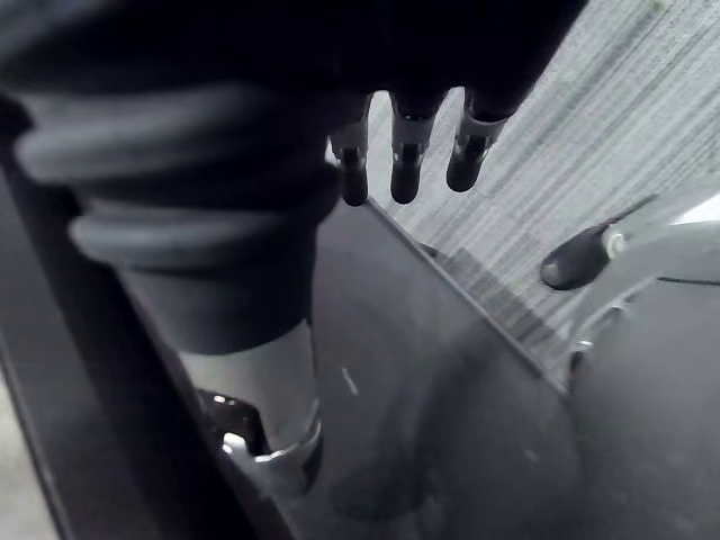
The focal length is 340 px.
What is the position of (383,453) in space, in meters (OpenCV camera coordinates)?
(0.013, 0.071, 0.140)

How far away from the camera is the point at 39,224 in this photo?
4.49 inches

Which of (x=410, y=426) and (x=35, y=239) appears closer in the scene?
(x=35, y=239)

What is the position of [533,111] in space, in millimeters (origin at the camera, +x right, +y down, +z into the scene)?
(306, -285, 566)

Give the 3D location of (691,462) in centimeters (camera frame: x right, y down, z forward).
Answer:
(13.7, 7.3, 13.3)

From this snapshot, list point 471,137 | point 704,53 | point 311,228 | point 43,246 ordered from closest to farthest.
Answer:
point 311,228, point 43,246, point 471,137, point 704,53

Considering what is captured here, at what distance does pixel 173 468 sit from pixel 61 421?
0.028 metres

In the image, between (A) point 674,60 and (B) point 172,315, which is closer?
(B) point 172,315

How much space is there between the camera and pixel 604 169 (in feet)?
1.693

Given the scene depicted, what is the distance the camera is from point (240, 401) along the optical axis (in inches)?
2.74

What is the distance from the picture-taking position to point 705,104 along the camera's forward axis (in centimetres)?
45.0

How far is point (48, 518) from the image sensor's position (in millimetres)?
77

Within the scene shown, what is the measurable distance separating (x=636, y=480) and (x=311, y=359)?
16.3cm

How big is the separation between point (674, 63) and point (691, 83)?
0.038m

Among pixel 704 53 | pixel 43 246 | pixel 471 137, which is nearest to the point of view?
pixel 43 246

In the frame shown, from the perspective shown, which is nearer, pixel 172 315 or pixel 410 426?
pixel 172 315

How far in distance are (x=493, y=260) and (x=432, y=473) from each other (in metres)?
0.521

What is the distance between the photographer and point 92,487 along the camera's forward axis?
0.232 feet

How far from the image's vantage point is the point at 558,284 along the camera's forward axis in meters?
0.546

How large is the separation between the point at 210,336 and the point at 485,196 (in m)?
0.633

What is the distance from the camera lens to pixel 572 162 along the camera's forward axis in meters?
0.539

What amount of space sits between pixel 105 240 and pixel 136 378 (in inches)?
2.13

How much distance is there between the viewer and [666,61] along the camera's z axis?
472 mm
